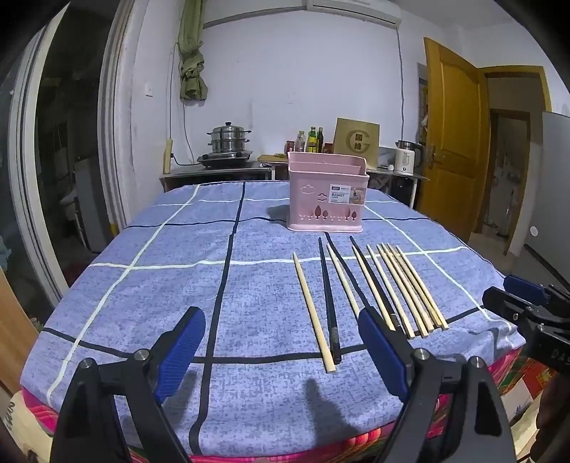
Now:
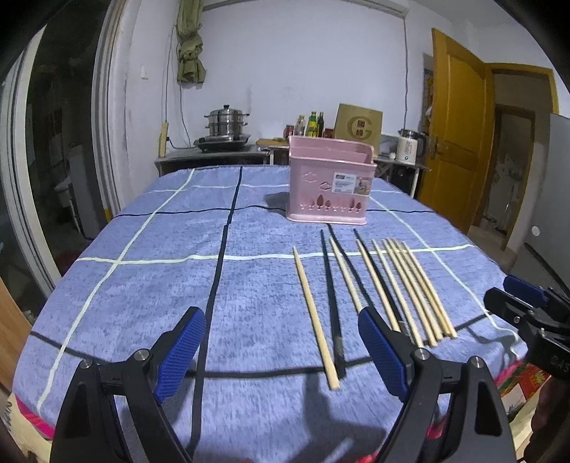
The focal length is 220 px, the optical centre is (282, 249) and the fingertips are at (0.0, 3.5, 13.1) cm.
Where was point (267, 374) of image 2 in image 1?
[270, 359]
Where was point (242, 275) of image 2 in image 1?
[247, 276]
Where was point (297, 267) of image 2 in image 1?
[297, 270]
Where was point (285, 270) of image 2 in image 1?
[286, 272]
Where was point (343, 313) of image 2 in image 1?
[338, 308]
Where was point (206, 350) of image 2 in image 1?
[214, 339]
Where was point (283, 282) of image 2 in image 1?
[284, 283]
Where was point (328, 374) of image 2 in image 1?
[325, 360]
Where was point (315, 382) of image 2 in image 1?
[313, 366]
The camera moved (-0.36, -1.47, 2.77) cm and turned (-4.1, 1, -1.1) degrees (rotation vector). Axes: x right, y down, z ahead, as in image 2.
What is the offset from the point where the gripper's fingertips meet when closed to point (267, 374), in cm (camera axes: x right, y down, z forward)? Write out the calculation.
In image 1: (270, 359)
Lens distortion: too large to triangulate
Estimated depth ≈ 14.7 cm
Right of the camera ≈ -1.1 cm
Down from the camera ≈ 9.5 cm
Offset = (right, down, depth) − fingertips = (-1.1, 9.5, 14.7) − (0.0, 3.5, 13.1) = (-1.1, 6.0, 1.6) cm
Between the fingers? no
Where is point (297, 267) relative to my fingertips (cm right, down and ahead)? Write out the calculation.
In image 1: (297, 270)
Lens distortion: small
With the camera's turn undone = (297, 270) rotated by (4.1, -1, 1.1) degrees = (293, 254)
Shift in y = 254 − 267 = -13 px
Pixels from centre = 254 − 249 = 5 px
Depth = (focal length × move down − pixels from centre × move ahead) / shift = (220 × (-1.47) − 5 × 2.77) / (-13) = (-323.4 − 13.85) / (-13) = -337.25 / (-13) = 25.9 cm
Right of the camera = (x − centre x) × depth / focal length = (297 − 282) × 25.9 / 220 = 1.8 cm
Down from the camera = (y − centre y) × depth / focal length = (267 − 249) × 25.9 / 220 = 2.1 cm
Offset = (right, down, depth) − fingertips = (1.8, 2.1, 25.9) − (0.0, 3.5, 13.1) = (1.8, -1.4, 12.8) cm
Between the fingers? no
